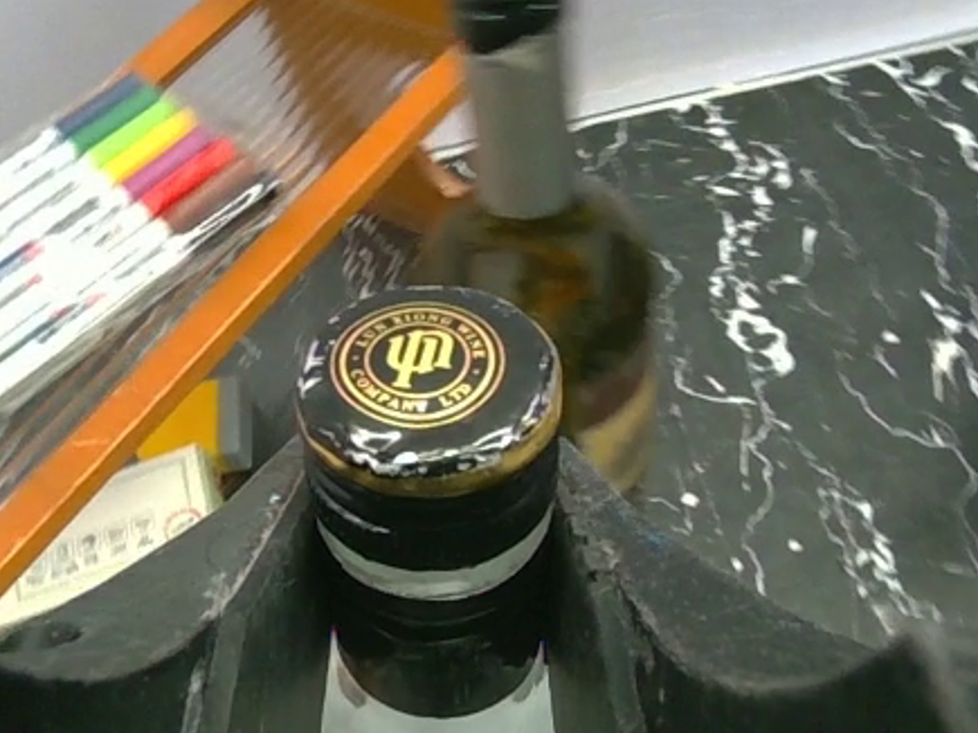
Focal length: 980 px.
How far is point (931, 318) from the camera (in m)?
0.482
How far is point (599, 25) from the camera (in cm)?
57.6
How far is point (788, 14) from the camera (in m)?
0.590
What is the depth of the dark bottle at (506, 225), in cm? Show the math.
Physical size ≈ 5.9 cm
Opposite edges: (420, 252), (612, 192)
Size in pixels = √((612 - 420)² + (252 - 192)²) = 201 px
Distance = focal length · physical size / size in pixels = 980 · 5.9 / 201 = 28.8 cm
